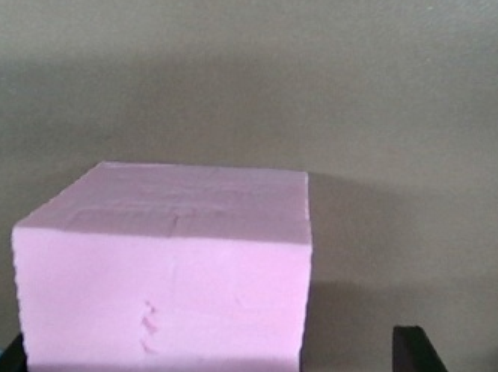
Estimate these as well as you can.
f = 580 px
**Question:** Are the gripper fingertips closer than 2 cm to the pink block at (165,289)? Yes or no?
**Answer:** no

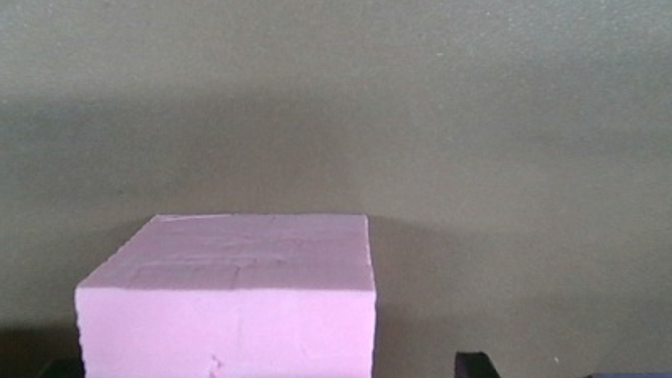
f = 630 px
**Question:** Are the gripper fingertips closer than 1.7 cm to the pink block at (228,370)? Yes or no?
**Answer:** no

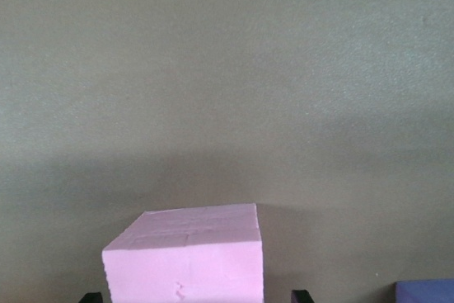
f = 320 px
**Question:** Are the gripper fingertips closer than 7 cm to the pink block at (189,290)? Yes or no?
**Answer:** yes

